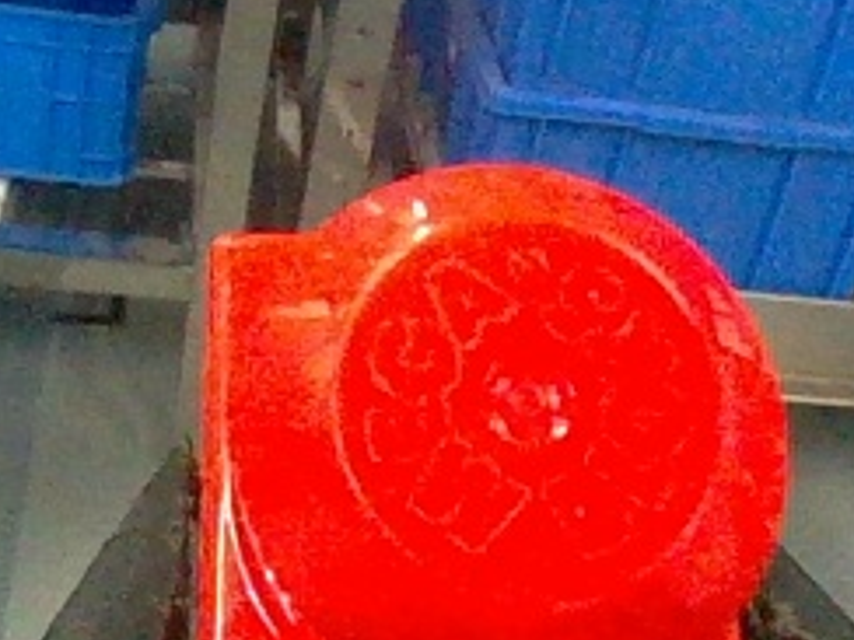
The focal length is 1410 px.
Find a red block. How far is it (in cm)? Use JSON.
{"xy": [491, 480], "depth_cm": 6.8}
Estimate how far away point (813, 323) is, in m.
1.13
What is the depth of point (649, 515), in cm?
6.8
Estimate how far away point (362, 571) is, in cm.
6.8
